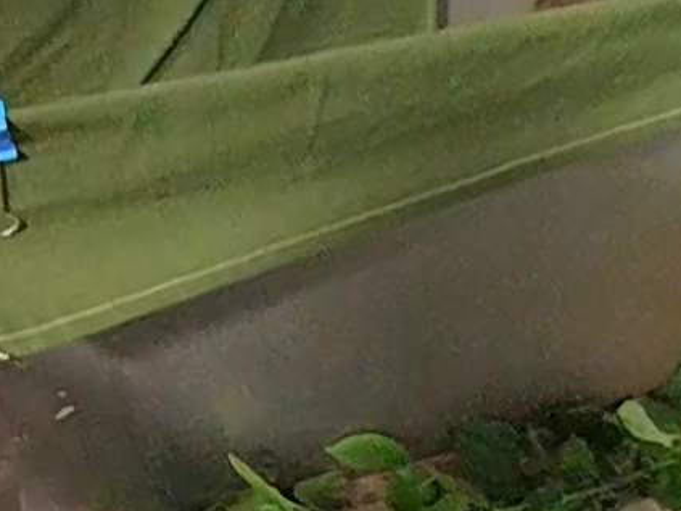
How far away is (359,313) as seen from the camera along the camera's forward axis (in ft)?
1.632

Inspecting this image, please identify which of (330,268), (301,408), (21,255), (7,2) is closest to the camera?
(21,255)

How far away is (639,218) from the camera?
0.518 metres

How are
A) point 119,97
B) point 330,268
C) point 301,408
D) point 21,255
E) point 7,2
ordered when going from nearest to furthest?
point 119,97 → point 21,255 → point 330,268 → point 301,408 → point 7,2

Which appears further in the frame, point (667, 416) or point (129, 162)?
point (667, 416)

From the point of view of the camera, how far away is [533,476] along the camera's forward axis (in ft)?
2.086

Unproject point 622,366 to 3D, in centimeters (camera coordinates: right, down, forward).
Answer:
(20.0, 7.9, 64.3)

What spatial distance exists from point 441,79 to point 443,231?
0.101 metres

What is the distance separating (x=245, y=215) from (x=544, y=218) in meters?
0.179

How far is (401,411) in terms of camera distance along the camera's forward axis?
600 millimetres

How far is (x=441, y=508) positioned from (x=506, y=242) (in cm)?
22.4

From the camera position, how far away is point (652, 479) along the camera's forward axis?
26.07 inches

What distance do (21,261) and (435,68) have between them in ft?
0.607

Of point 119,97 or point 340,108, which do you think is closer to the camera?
point 119,97

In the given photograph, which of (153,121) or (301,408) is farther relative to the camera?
(301,408)

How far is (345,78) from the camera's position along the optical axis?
36.5cm

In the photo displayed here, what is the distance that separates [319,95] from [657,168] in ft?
0.694

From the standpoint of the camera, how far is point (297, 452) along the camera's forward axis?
2.008 ft

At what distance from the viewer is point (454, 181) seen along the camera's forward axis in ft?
1.374

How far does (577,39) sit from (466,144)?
64 millimetres

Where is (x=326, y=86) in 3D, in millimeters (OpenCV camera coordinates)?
(-6, -67, 364)

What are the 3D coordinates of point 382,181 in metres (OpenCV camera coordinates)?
(0.019, -0.033, 0.403)

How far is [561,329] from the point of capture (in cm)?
58.9
